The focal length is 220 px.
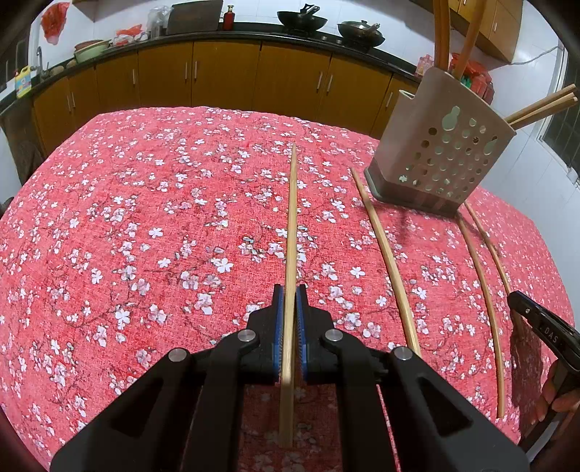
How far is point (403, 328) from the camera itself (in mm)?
128

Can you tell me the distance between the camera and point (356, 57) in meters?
0.892

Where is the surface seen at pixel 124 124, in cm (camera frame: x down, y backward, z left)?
(-16.5, -23.3, 24.3)

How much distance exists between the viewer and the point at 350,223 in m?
0.182

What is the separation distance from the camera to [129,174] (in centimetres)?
17.0

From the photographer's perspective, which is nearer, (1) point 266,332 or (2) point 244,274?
(1) point 266,332

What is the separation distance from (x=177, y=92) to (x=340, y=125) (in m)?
1.021

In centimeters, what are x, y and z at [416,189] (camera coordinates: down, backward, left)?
(-4.8, -20.1, -13.1)

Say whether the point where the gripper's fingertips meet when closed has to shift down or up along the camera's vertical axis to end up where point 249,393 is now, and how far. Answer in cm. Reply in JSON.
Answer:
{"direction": "down", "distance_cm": 4.5}

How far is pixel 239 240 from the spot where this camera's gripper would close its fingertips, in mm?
50

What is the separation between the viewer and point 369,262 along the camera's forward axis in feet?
0.521

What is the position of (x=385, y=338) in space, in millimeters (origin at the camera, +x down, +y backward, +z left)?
(65, -122, -61)

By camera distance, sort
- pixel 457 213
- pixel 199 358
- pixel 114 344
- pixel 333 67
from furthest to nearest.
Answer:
pixel 333 67 > pixel 457 213 > pixel 114 344 > pixel 199 358

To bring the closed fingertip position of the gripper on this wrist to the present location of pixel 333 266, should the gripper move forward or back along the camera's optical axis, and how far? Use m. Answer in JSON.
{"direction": "forward", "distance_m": 0.021}

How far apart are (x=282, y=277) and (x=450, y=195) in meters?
0.213

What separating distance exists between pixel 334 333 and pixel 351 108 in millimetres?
1379

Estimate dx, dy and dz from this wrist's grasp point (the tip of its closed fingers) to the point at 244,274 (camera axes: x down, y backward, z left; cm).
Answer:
(-1.1, -0.4, 2.7)

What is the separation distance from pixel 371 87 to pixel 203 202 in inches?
51.84

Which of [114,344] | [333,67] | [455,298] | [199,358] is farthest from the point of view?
[333,67]

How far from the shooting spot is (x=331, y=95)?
108.7cm

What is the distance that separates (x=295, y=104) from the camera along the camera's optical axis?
1.132m

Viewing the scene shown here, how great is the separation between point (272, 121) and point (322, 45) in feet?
3.395

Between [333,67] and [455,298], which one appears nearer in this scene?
[455,298]

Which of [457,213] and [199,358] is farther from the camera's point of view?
[457,213]

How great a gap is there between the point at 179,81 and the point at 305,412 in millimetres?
1452

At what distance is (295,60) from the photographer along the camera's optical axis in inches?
36.26

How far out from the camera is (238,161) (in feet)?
0.687
